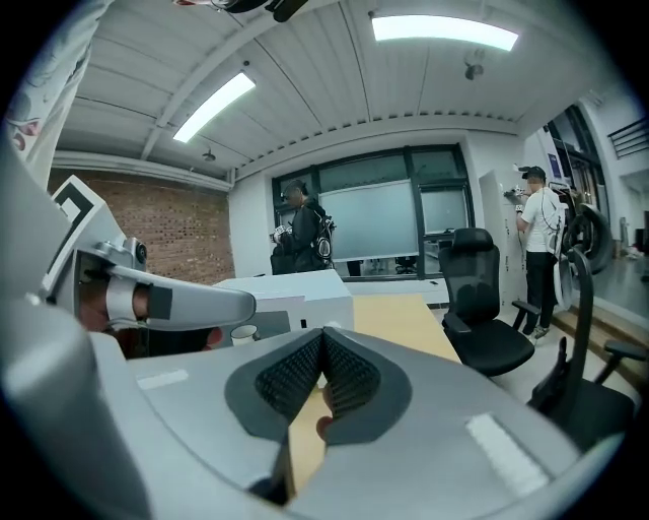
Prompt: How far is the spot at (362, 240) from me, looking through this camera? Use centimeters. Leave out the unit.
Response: 249.4

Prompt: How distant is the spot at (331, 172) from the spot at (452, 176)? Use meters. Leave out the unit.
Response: 2.079

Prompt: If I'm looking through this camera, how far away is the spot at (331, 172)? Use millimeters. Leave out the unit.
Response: 2568

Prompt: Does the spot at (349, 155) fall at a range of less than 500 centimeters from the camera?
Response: yes

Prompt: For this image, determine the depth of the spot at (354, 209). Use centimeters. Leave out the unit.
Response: 247.6

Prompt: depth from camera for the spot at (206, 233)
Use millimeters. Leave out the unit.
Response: 2525

